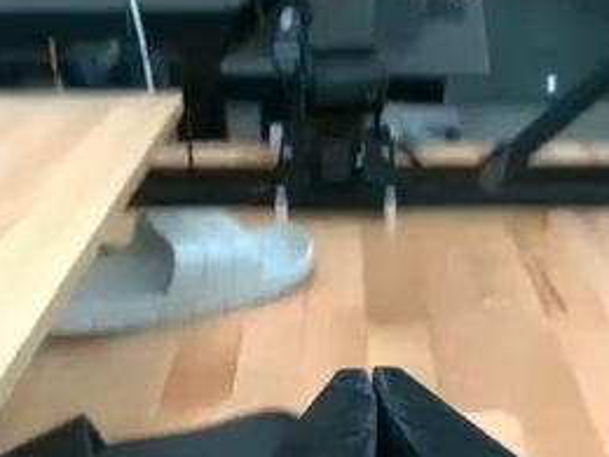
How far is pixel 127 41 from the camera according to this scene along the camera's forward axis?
103.4 cm

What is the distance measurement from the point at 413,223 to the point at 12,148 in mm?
378

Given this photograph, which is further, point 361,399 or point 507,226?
point 507,226

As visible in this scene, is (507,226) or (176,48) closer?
(507,226)

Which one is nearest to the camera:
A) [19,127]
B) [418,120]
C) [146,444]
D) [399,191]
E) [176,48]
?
[146,444]

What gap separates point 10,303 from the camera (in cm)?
34.5

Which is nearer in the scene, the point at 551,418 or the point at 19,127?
the point at 551,418

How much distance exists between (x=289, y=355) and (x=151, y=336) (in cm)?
10.9

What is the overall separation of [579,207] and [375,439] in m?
0.741

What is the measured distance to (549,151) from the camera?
84.6 cm

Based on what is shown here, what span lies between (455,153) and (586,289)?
241 millimetres

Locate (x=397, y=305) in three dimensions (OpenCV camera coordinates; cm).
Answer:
(7.4, 6.3, 60.9)

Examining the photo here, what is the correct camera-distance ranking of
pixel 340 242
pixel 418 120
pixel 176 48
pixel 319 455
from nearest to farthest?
pixel 319 455
pixel 340 242
pixel 418 120
pixel 176 48

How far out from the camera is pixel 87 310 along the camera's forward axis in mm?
565

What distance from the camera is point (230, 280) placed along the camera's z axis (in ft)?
1.955

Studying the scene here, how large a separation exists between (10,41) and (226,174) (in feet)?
1.511

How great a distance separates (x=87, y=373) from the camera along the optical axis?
0.534 meters

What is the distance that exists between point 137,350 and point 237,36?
578 millimetres

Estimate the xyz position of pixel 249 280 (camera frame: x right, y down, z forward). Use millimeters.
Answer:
(-44, 42, 605)

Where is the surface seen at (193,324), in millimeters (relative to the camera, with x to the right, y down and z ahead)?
(-86, 75, 588)

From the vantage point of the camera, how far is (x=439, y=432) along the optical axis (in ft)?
0.266

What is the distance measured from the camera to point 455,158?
808 millimetres

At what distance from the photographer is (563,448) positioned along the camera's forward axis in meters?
0.461
